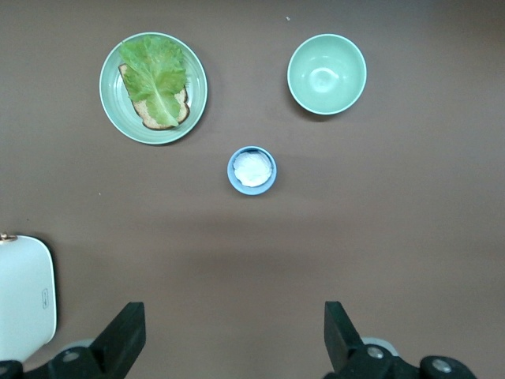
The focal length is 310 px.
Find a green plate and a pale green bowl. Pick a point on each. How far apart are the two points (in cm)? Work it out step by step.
Green plate: at (116, 103), depth ≈ 57.2 cm
Pale green bowl: at (327, 67), depth ≈ 55.8 cm
Offset across the image ≈ 39.7 cm
Depth offset = 57.2 − 55.8 = 1.4 cm
Straight-line distance = √(offset across the image² + depth offset²) = √(39.7² + 1.4²) = 39.7 cm
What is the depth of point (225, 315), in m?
0.636
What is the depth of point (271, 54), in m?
0.572
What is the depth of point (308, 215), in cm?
60.8
